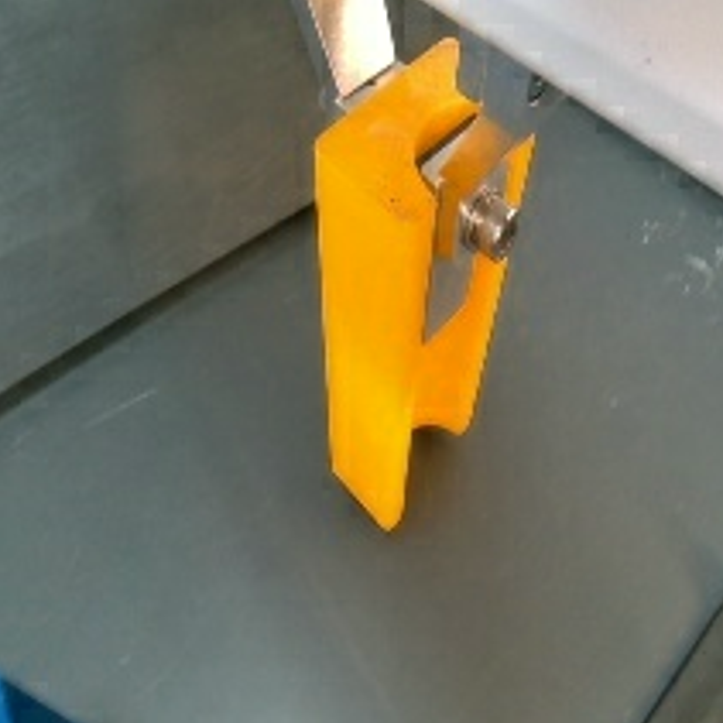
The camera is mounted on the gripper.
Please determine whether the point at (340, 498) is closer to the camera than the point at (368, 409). Nope.
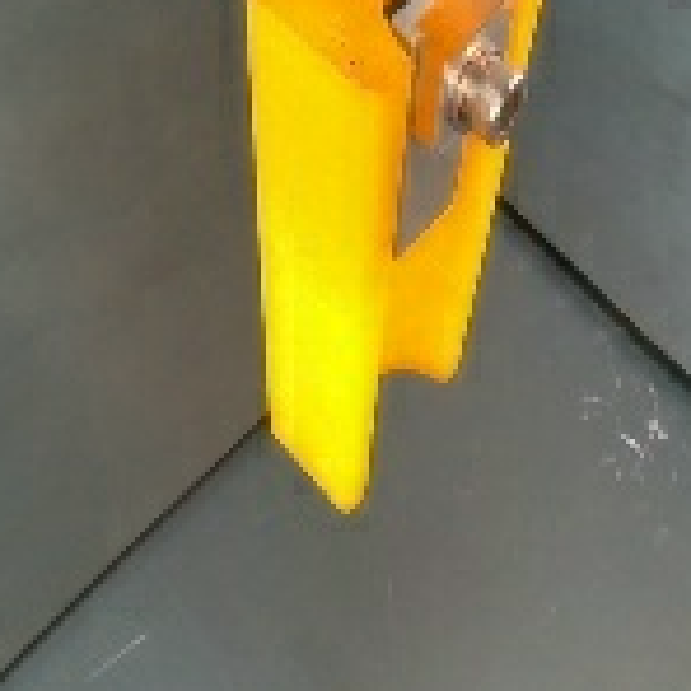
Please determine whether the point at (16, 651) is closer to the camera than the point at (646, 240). Yep.
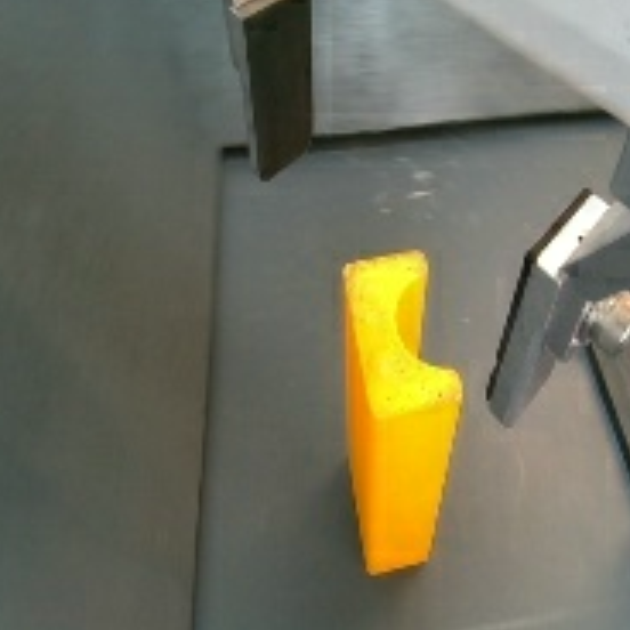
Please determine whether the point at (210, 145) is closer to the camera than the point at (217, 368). Nope.
